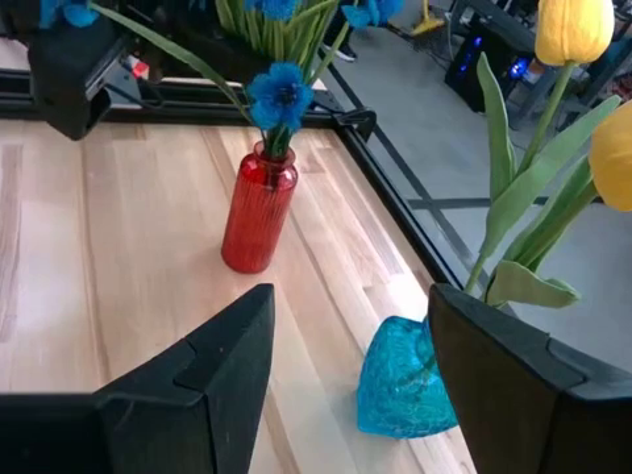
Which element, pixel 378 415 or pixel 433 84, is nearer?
pixel 378 415

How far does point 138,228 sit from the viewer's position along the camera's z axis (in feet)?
1.390

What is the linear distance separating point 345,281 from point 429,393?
0.601 feet

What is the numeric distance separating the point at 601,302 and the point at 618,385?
2.315 meters

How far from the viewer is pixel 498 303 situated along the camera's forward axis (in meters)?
0.198

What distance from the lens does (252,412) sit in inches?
3.22

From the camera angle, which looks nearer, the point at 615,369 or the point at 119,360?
the point at 615,369

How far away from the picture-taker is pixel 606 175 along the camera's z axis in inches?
5.20

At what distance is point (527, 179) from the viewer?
229 millimetres

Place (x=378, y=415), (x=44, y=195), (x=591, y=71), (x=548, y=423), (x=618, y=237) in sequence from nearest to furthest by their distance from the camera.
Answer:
1. (x=548, y=423)
2. (x=378, y=415)
3. (x=44, y=195)
4. (x=618, y=237)
5. (x=591, y=71)

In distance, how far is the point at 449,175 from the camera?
2323mm

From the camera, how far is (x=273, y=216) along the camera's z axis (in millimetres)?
379

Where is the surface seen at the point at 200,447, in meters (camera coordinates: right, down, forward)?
(-0.015, 0.027, 0.055)

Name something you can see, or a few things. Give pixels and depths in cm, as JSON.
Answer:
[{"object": "teal vase", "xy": [403, 383], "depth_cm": 29.3}, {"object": "red vase", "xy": [260, 212], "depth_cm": 37.4}]

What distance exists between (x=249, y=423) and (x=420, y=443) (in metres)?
0.328

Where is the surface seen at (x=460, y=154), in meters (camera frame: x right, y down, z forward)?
(0.857, -0.491, 2.526)

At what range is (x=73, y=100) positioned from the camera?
0.680 ft

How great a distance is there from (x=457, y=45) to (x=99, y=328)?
3797 millimetres
